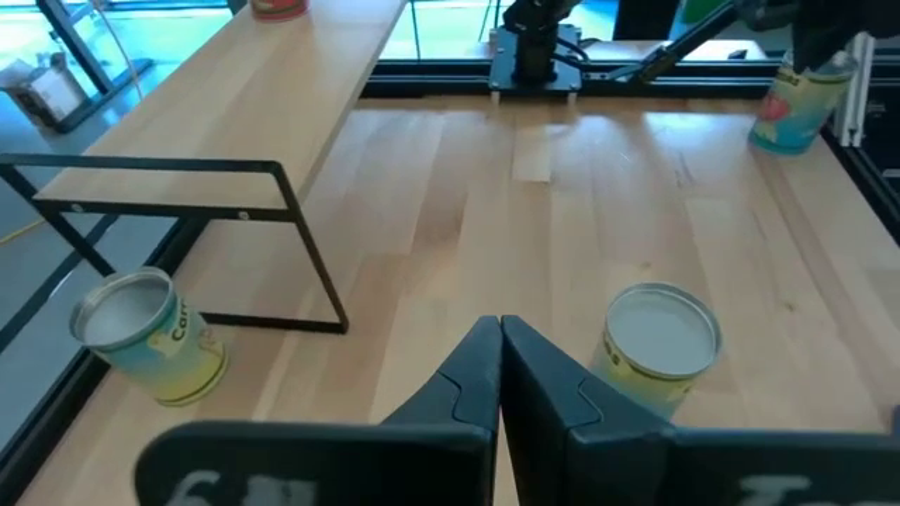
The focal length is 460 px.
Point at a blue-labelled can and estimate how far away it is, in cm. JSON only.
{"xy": [135, 323], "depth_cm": 31.8}
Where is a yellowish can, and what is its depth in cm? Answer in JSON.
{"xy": [661, 343], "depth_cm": 27.7}
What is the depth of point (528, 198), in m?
0.51
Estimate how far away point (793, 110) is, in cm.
49.3
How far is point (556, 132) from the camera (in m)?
0.59
